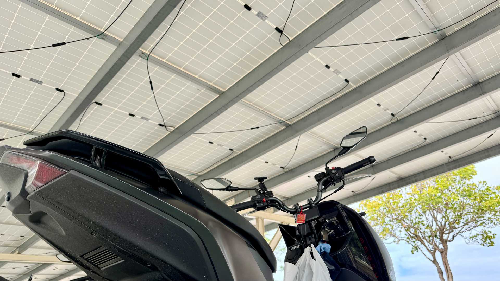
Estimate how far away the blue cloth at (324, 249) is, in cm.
190.2
